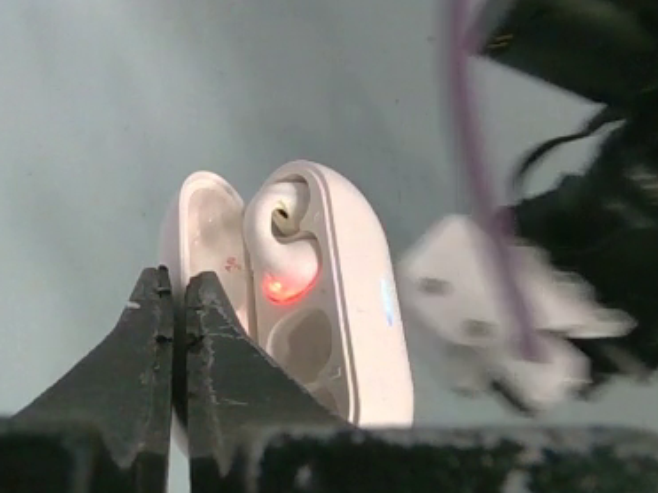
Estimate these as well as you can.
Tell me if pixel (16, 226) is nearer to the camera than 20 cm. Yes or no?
No.
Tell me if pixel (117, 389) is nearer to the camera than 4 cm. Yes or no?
No.
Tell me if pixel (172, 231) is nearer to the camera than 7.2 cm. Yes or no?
No.
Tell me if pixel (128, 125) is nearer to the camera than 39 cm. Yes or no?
No.
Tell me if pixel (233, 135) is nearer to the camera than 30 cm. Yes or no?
No.
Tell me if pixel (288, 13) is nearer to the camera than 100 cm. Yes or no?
Yes.
